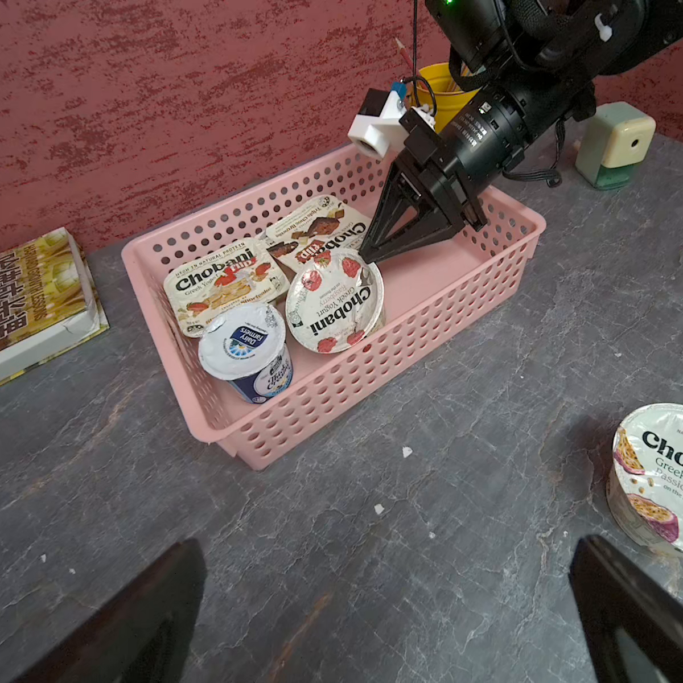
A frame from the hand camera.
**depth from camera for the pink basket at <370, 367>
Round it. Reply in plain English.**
It's 0.32 m away.

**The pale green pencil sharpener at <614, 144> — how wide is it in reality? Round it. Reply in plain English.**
My estimate is 0.08 m.

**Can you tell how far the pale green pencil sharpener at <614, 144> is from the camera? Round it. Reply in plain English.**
Roughly 0.47 m from the viewpoint.

